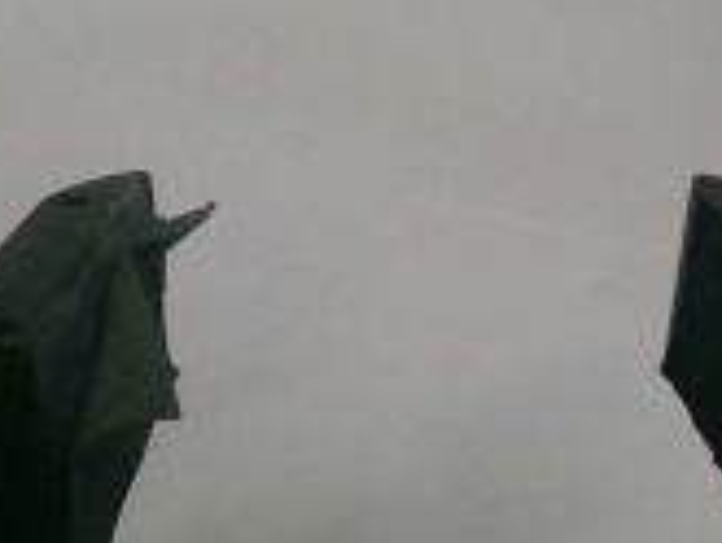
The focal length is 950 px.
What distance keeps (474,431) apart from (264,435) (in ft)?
0.116

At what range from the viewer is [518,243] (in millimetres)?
193

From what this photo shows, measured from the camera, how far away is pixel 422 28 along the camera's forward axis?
9.54 inches

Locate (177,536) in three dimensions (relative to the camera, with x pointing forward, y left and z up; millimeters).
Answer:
(141, 27, -40)

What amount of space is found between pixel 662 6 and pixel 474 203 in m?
0.106

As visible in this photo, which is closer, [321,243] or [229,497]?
[229,497]

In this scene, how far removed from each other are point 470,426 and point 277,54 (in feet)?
0.359

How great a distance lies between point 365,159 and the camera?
0.205 meters

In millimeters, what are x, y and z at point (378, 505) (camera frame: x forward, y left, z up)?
(148, -3, -37)

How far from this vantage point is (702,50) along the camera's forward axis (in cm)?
25.1

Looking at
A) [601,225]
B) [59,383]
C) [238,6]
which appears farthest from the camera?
[238,6]

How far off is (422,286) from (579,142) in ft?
0.203

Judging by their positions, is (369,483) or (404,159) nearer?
(369,483)

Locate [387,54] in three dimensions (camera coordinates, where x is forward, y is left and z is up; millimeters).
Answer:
(233, -6, 52)

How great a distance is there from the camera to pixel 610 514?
152mm

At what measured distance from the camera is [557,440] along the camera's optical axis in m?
0.161

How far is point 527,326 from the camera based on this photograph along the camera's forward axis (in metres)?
0.178

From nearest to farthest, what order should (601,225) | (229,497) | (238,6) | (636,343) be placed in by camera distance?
(229,497), (636,343), (601,225), (238,6)

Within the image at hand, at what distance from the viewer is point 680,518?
0.501 ft

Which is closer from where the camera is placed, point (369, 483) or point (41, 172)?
point (369, 483)

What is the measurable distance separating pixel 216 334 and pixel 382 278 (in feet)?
0.112

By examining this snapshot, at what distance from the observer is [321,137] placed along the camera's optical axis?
208 mm

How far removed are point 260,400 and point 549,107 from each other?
0.357 feet
